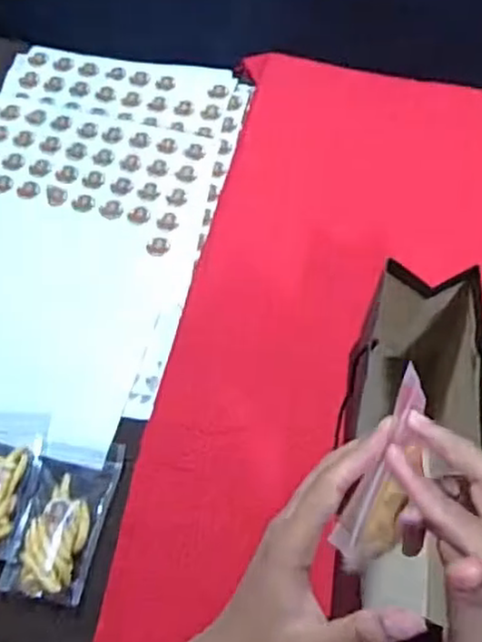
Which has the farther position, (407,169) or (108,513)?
(407,169)

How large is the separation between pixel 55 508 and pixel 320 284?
39.6 centimetres

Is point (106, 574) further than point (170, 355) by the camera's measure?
No

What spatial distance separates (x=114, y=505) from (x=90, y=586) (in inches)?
3.28

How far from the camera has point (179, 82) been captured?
1019 millimetres

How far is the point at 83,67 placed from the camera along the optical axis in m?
1.037

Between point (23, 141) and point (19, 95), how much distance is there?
79 mm

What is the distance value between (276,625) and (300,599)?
0.055ft

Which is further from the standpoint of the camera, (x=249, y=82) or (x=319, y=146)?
(x=249, y=82)

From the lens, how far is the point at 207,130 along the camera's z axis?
3.190 feet

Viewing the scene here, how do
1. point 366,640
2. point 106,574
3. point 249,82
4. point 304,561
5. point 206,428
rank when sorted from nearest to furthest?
point 366,640 → point 304,561 → point 106,574 → point 206,428 → point 249,82

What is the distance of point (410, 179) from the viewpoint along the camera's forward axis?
0.834m

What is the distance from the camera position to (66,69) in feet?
3.400

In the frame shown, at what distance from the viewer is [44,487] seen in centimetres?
71.8

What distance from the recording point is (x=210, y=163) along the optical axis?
943 mm

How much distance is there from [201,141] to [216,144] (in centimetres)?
2.3

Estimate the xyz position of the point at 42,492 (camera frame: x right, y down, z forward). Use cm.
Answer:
(-21.0, 18.2, 71.4)

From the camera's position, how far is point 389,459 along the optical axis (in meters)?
0.328

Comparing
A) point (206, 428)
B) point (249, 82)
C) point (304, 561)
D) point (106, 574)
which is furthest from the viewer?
point (249, 82)

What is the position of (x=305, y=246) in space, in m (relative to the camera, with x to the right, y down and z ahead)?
(0.076, -0.089, 0.828)

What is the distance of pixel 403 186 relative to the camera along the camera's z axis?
834 mm

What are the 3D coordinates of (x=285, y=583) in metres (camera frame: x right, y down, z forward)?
(0.022, 0.128, 0.332)
